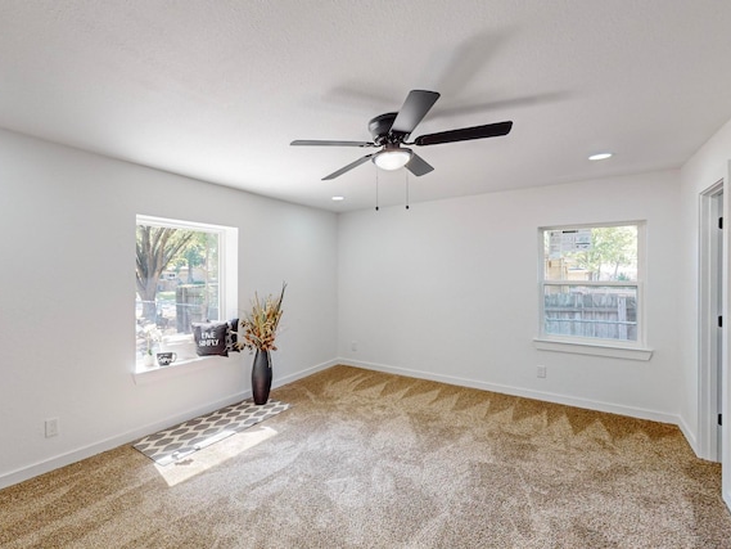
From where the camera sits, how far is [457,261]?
14.5 feet

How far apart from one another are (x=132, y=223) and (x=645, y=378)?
5.04 m

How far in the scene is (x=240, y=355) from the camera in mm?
4025

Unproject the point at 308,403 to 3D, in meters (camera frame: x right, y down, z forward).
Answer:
(-0.62, 1.43, 3.87)

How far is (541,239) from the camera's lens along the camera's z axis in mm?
3965

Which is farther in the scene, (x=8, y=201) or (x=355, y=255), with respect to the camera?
(x=355, y=255)

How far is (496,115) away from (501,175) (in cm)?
142

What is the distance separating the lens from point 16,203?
97.1 inches

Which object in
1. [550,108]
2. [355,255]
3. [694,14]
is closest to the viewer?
[694,14]

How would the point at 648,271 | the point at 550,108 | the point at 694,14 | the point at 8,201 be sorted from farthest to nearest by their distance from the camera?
the point at 648,271
the point at 8,201
the point at 550,108
the point at 694,14

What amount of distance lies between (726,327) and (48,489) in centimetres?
452

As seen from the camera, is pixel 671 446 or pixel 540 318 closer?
pixel 671 446

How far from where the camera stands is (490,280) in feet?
13.8

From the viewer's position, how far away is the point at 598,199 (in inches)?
141

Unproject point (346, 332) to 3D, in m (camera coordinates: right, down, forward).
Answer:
(-0.29, 0.91, 5.44)

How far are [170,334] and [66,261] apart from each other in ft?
3.83

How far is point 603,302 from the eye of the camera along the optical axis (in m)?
3.71

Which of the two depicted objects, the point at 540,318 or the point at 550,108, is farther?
the point at 540,318

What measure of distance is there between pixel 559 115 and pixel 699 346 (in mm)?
2164

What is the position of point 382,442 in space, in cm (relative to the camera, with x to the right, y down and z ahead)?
(15, 144, 296)

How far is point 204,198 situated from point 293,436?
2514 millimetres

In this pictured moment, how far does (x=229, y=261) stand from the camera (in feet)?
13.2

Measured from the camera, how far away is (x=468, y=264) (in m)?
4.35
